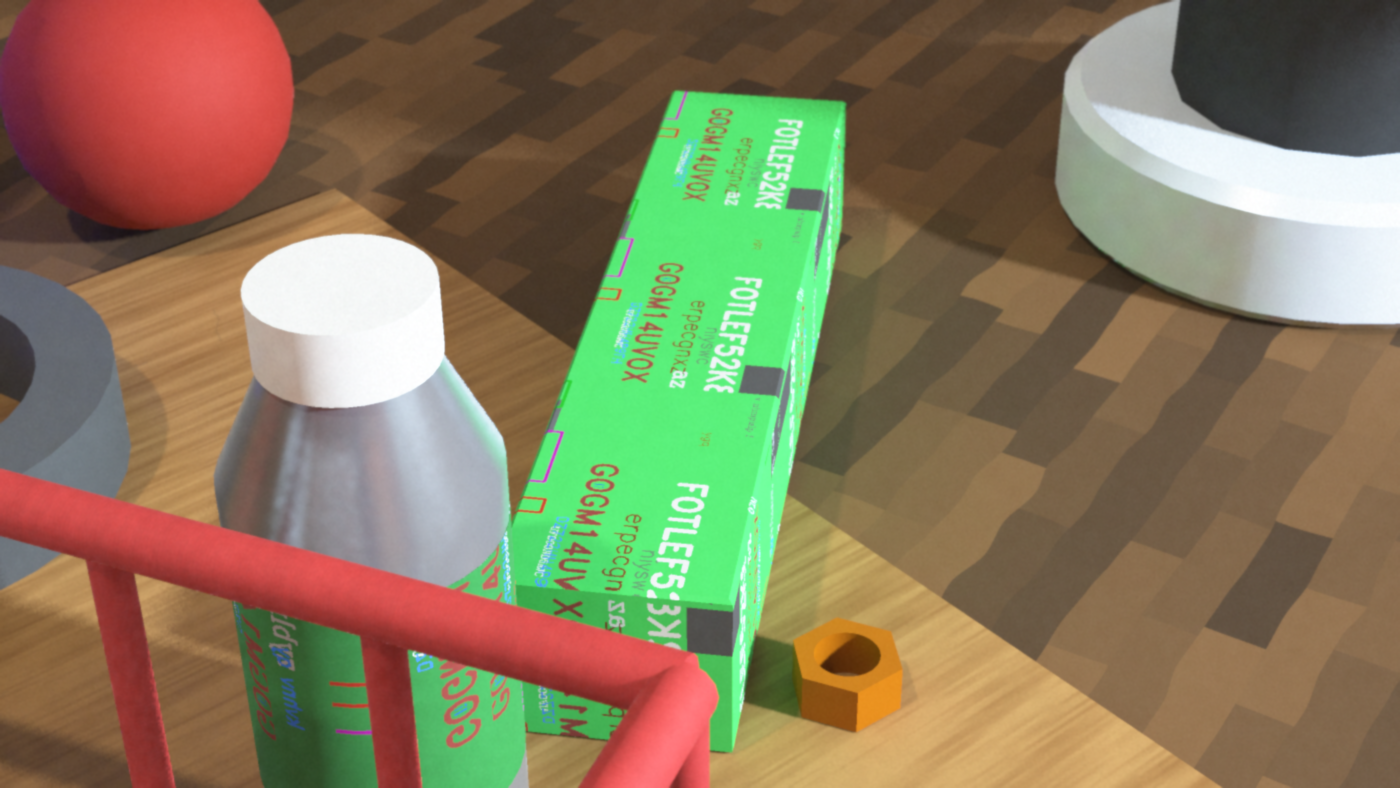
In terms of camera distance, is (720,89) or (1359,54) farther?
(720,89)

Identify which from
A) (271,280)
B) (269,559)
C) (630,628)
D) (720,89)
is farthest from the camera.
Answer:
(720,89)

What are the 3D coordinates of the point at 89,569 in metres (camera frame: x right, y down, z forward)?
(-0.088, 0.025, 0.314)

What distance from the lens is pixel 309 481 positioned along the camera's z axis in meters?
0.333

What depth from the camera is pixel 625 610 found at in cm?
39.2

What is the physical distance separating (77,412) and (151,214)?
103 millimetres

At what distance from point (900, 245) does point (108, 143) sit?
0.202 meters

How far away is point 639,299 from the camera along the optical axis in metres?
0.472

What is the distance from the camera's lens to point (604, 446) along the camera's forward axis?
1.400ft

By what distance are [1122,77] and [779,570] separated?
19.4 centimetres

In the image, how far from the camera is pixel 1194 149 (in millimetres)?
539

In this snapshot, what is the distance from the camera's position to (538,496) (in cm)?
41.3

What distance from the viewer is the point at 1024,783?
401mm

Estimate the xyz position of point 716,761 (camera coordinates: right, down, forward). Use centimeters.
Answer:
(0.3, 6.9, 40.6)

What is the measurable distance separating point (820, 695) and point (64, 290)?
0.209m

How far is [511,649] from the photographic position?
0.942ft

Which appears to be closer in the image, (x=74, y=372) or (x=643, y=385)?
(x=643, y=385)
